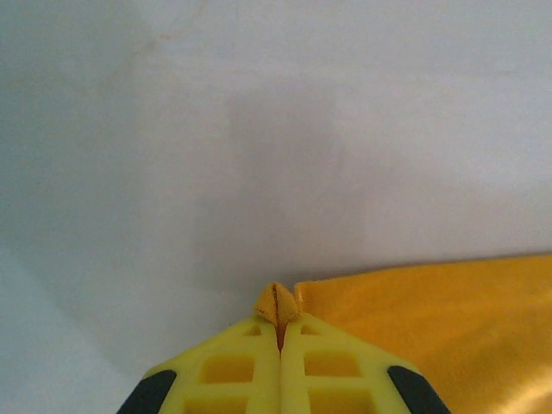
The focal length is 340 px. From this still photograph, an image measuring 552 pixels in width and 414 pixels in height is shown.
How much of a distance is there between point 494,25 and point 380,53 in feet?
0.10

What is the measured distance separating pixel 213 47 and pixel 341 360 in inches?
3.20

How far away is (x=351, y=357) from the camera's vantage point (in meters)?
0.07

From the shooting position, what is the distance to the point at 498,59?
0.09 meters

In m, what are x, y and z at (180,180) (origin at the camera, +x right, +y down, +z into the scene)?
(-0.027, -0.007, 0.096)

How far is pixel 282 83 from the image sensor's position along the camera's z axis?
0.09 metres

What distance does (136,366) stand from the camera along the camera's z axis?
11.1 centimetres

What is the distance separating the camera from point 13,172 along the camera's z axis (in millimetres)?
95

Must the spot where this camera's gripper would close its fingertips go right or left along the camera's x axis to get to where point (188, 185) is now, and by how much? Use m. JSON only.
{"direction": "left", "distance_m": 0.027}

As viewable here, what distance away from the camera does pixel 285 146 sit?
9.4 centimetres

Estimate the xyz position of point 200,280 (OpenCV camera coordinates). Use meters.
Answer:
(-0.023, 0.023, 0.104)

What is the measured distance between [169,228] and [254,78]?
49 mm

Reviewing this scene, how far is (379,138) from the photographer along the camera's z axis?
93 mm

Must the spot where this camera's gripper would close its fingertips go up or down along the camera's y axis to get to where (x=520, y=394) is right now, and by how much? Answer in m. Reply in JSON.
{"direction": "down", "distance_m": 0.023}

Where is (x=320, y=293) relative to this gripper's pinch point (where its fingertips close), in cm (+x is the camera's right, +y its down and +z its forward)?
(1.2, -0.9, 0.9)

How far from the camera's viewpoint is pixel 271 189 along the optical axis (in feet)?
0.32

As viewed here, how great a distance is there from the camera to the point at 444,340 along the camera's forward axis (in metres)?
0.10

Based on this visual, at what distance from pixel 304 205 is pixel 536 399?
95 mm

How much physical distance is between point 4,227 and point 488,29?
146 millimetres

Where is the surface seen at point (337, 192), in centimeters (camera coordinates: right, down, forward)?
(1.7, -0.4, 9.7)

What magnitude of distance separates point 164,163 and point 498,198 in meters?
0.10

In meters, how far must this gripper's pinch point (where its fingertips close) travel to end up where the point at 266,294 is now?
0.01
